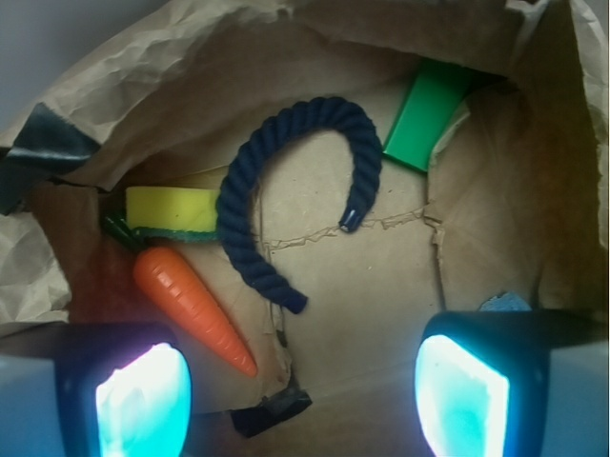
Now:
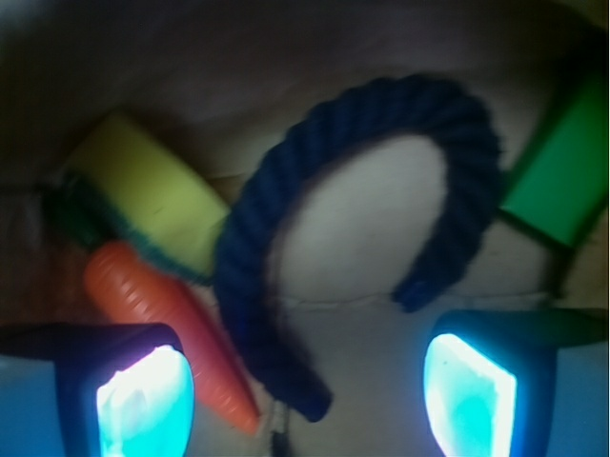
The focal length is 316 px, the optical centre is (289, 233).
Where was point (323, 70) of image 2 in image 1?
[269, 100]
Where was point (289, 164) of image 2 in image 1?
[259, 151]
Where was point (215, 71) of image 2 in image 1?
[208, 107]
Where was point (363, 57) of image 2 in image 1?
[290, 89]
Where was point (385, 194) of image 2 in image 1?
[318, 166]
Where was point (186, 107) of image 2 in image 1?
[190, 130]
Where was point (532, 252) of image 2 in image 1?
[410, 183]
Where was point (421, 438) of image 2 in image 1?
[375, 317]
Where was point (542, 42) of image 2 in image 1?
[389, 64]
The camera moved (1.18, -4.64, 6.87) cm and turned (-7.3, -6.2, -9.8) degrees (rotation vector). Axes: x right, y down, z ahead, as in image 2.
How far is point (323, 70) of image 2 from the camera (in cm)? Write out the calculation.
Match in image 1: (269, 100)
Lens distortion: small
Without the rotation = (269, 100) rotated by (7.3, 6.2, 9.8) degrees = (331, 51)
Parallax in y = 51 - 70 = -19 px
Pixels from centre = 51 - 233 = -182 px
Depth = (focal length * move down - pixels from centre * move ahead) / parallax = (316 * (-4.64) - (-182) * 6.87) / (-19) = (-1466.24 - (-1250.34)) / (-19) = -215.9 / (-19) = 11.4 cm
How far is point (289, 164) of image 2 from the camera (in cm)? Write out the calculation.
Match in image 1: (259, 151)
Lens distortion: small
Without the rotation = (259, 151) rotated by (7.3, 6.2, 9.8) degrees = (311, 106)
Parallax in y = 106 - 164 = -58 px
Pixels from centre = 106 - 233 = -127 px
Depth = (focal length * move down - pixels from centre * move ahead) / parallax = (316 * (-4.64) - (-127) * 6.87) / (-58) = (-1466.24 - (-872.49)) / (-58) = -593.75 / (-58) = 10.2 cm
